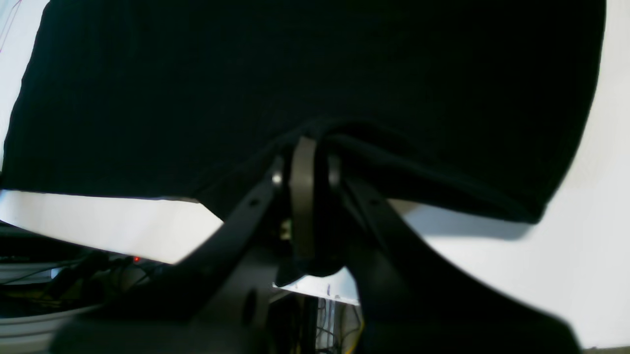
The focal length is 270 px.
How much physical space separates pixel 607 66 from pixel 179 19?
0.368 meters

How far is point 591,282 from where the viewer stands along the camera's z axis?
0.152 metres

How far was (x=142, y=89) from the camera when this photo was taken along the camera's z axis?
0.978 ft

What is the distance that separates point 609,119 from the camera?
0.158 meters

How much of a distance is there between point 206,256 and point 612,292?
21.5cm

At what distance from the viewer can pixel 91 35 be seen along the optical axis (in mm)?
346

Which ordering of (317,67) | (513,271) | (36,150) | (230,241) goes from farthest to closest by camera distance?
(36,150)
(317,67)
(513,271)
(230,241)

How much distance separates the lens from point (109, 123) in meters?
0.307

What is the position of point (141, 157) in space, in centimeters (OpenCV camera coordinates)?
(-18.6, -2.2, 28.6)

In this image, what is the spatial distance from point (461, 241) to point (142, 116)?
12.83 inches

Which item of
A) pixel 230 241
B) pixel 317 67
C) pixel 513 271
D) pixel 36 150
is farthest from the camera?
pixel 36 150

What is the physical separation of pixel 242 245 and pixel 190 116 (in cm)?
24.7

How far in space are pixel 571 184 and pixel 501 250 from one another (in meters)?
0.057

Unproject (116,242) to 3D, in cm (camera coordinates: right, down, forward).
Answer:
(-21.0, 6.8, 28.3)

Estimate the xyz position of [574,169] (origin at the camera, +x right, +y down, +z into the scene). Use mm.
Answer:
(156, -5, 161)

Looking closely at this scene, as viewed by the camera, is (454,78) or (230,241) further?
(454,78)

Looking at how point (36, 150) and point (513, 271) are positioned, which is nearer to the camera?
point (513, 271)

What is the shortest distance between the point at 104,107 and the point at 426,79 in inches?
13.78

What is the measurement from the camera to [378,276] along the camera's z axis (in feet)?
0.219

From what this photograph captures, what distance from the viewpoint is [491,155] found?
17.7 centimetres

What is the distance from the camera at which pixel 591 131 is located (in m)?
0.161

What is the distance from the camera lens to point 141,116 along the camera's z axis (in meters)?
0.293

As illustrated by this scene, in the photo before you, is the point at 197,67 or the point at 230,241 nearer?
the point at 230,241
